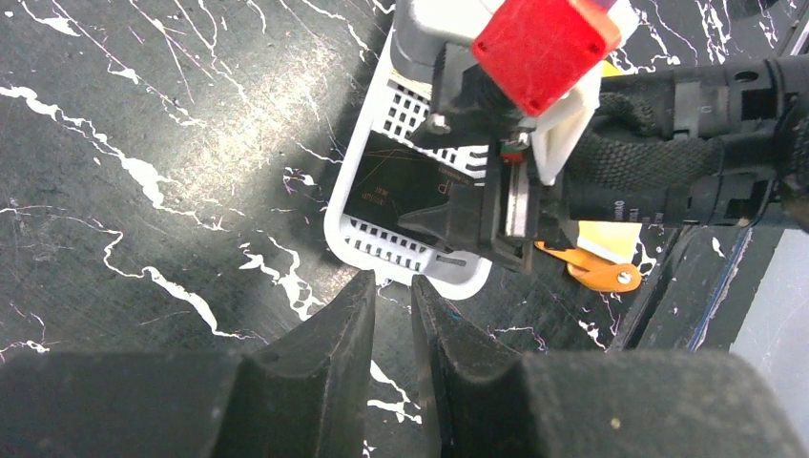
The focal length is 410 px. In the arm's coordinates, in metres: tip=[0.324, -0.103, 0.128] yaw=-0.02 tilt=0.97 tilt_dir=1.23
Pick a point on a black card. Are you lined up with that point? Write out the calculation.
Black card: at (403, 183)
Where the gripper would land if it went straight down: (315, 265)
Error right in the picture ≈ 0.052 m
Error up in the picture ≈ 0.051 m
Picture right, in the arm's axes = (cos(yaw), sin(yaw)) = (cos(-0.02), sin(-0.02)) = (1.000, -0.020)
Picture up, in the arm's axes = (-sin(yaw), cos(yaw)) = (0.020, 1.000)
Move = error right * picture right + error up * picture up = 0.052 * (1.000, -0.020) + 0.051 * (0.020, 1.000) = (0.053, 0.050) m
Goal = tip + move = (0.324, -0.103) + (0.053, 0.050) = (0.377, -0.053) m
Length of the move = sqrt(0.053^2 + 0.050^2) = 0.073 m
Lined up (within 0.02 m)? 0.073 >= 0.02, so no
